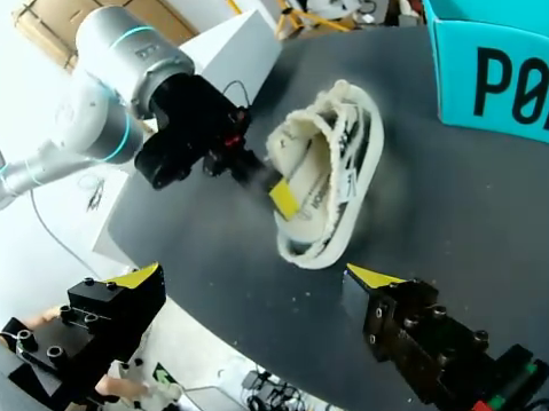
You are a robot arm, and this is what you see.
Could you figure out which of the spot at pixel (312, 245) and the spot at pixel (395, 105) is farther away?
spot at pixel (395, 105)

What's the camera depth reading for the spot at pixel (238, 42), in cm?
43.3

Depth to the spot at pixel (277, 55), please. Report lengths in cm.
54.4

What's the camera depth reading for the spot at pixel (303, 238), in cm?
24.9

